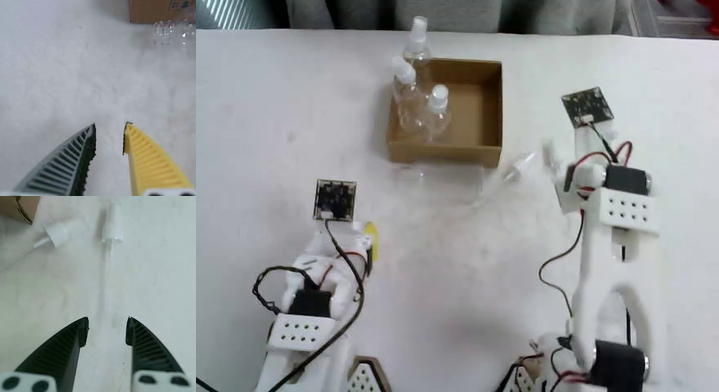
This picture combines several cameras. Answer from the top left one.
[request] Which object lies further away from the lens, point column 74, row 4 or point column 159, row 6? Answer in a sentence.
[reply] My answer is point column 74, row 4.
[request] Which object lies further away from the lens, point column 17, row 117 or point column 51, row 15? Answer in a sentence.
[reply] My answer is point column 51, row 15.
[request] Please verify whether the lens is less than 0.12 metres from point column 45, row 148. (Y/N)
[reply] N
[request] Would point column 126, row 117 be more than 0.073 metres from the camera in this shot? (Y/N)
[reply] Y
